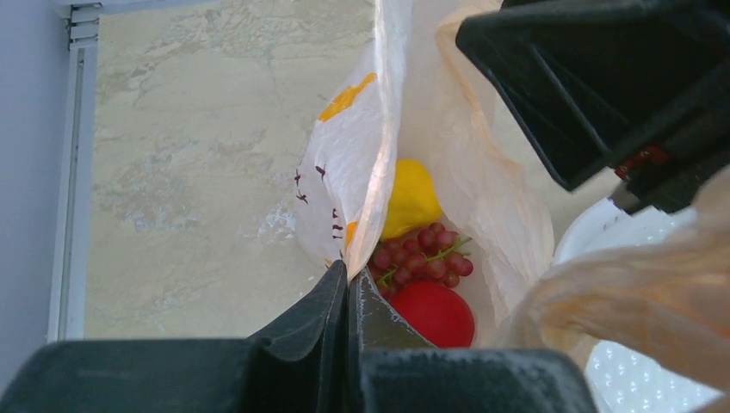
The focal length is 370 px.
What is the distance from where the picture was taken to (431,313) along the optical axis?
0.312 m

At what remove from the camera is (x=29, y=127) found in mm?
438

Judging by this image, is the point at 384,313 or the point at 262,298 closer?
the point at 384,313

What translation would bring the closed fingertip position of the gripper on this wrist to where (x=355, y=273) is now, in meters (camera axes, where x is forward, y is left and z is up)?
(-0.023, -0.003, 0.003)

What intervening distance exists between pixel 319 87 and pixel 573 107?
0.393m

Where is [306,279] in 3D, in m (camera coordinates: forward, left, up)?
(0.395, 0.069, -0.074)

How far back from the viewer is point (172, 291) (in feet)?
1.268

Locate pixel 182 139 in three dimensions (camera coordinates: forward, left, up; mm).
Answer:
(445, 229, 85)

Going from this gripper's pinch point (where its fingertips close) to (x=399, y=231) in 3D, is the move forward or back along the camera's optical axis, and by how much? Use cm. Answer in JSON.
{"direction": "forward", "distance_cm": 18.3}

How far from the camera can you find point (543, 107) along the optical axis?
0.139 metres

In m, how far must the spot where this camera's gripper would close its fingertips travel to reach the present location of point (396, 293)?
0.193

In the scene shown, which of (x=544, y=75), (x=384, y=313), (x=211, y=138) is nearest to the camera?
(x=384, y=313)

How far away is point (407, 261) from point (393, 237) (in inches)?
0.97

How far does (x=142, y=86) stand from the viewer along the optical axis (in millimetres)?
470

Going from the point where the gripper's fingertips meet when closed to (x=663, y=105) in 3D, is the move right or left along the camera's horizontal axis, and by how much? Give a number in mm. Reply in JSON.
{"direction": "right", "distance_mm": 90}

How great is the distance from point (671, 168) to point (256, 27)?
523 mm

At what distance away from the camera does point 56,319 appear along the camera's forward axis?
1.284 ft

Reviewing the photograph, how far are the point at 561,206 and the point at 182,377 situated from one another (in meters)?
0.462

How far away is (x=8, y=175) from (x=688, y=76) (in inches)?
22.34

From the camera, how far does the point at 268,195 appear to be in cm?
42.5

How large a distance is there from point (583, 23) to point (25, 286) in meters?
0.534

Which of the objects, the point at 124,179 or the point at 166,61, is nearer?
the point at 124,179

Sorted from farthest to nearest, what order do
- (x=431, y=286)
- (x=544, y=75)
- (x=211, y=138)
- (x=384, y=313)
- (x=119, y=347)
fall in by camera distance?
(x=211, y=138), (x=431, y=286), (x=544, y=75), (x=384, y=313), (x=119, y=347)

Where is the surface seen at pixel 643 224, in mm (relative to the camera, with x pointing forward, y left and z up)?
(278, -207, -12)

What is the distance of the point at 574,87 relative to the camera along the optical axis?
124 millimetres

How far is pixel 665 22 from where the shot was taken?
0.090m
